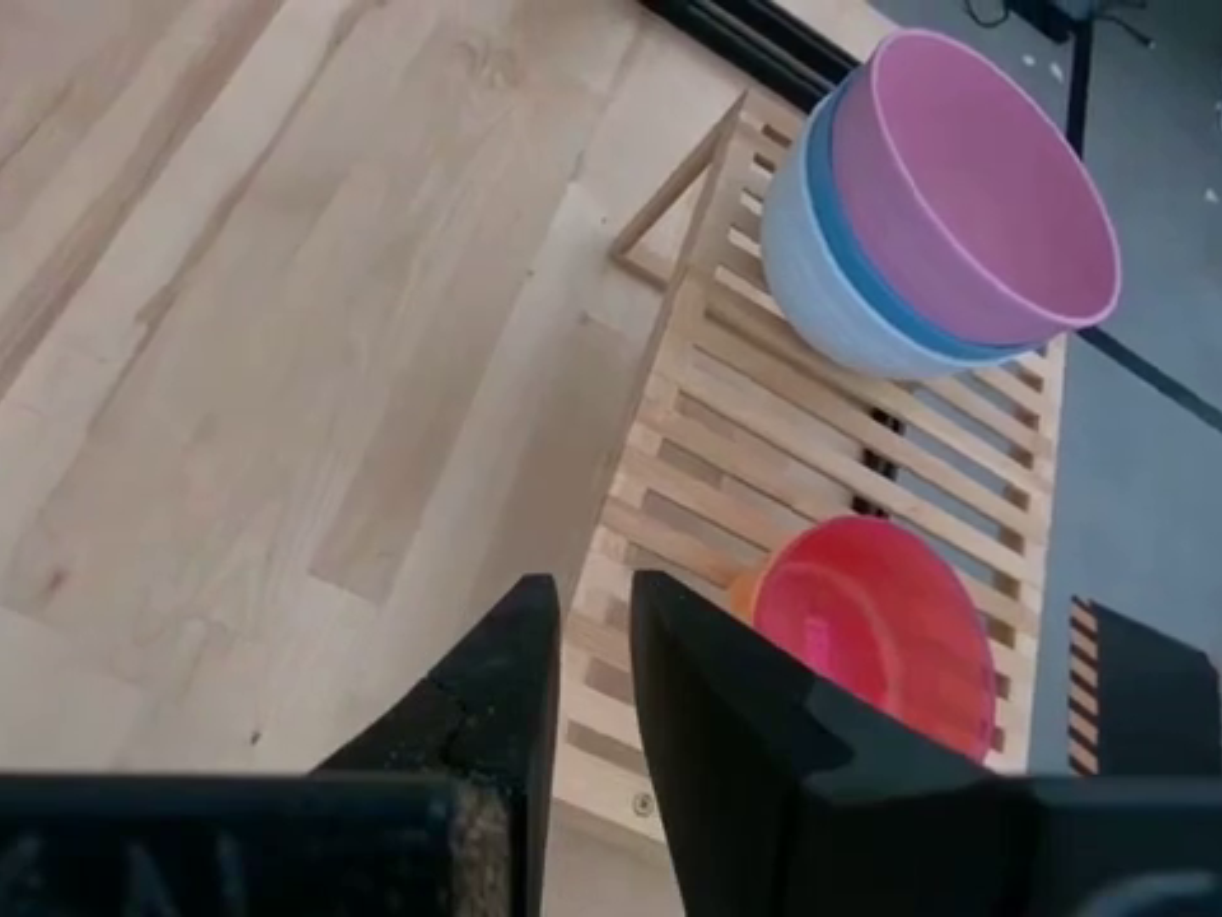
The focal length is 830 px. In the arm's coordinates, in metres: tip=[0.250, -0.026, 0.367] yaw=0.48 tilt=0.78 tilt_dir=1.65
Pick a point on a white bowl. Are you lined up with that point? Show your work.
White bowl: pixel (826, 306)
Spot straight below the gripper: (281, 719)
Error right in the image ≈ 0.196 m
Error up in the image ≈ 0.169 m
Image right, in the arm's axes = (cos(yaw), sin(yaw)) = (cos(0.48), sin(0.48)) = (0.887, 0.462)
Image up, in the arm's axes = (-sin(yaw), cos(yaw)) = (-0.462, 0.887)
Move = error right · image right + error up · image up = 0.196 · (0.887, 0.462) + 0.169 · (-0.462, 0.887) = (0.096, 0.240) m
New position = tip + move = (0.250, -0.026) + (0.096, 0.240) = (0.346, 0.214) m
Length of the move = √(0.096² + 0.240²) = 0.258 m
Lined up (within 0.02 m)? 0.258 ≥ 0.02, so no
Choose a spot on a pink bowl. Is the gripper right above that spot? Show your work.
Pink bowl: pixel (973, 207)
Spot straight below the gripper: (281, 719)
Error right in the image ≈ 0.273 m
Error up in the image ≈ 0.226 m
Image right, in the arm's axes = (cos(yaw), sin(yaw)) = (cos(0.48), sin(0.48)) = (0.887, 0.462)
Image up, in the arm's axes = (-sin(yaw), cos(yaw)) = (-0.462, 0.887)
Move = error right · image right + error up · image up = 0.273 · (0.887, 0.462) + 0.226 · (-0.462, 0.887) = (0.138, 0.327) m
New position = tip + move = (0.250, -0.026) + (0.138, 0.327) = (0.388, 0.301) m
Length of the move = √(0.138² + 0.327²) = 0.355 m
Lined up (within 0.02 m)? 0.355 ≥ 0.02, so no
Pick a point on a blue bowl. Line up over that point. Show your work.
Blue bowl: pixel (910, 322)
Spot straight below the gripper: (281, 719)
Error right in the image ≈ 0.215 m
Error up in the image ≈ 0.151 m
Image right, in the arm's axes = (cos(yaw), sin(yaw)) = (cos(0.48), sin(0.48)) = (0.887, 0.462)
Image up, in the arm's axes = (-sin(yaw), cos(yaw)) = (-0.462, 0.887)
Move = error right · image right + error up · image up = 0.215 · (0.887, 0.462) + 0.151 · (-0.462, 0.887) = (0.121, 0.233) m
New position = tip + move = (0.250, -0.026) + (0.121, 0.233) = (0.371, 0.207) m
Length of the move = √(0.121² + 0.233²) = 0.263 m
Lined up before the move (within 0.02 m)? 0.263 ≥ 0.02, so no
